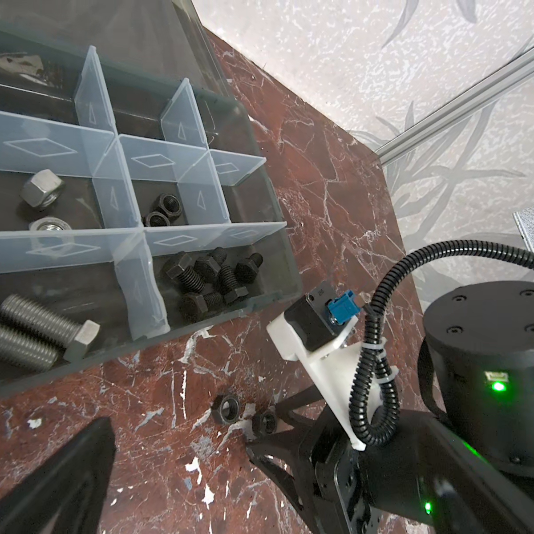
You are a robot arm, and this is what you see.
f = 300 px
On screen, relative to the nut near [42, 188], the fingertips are lower.
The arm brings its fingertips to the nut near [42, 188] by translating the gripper 5.4 inches to the left, 1.8 inches up and 5.0 inches forward.
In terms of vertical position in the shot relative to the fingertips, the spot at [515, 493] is further down.
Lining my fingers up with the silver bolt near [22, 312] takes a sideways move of 5.3 inches to the left.
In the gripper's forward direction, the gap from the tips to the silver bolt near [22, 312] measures 3.1 inches.
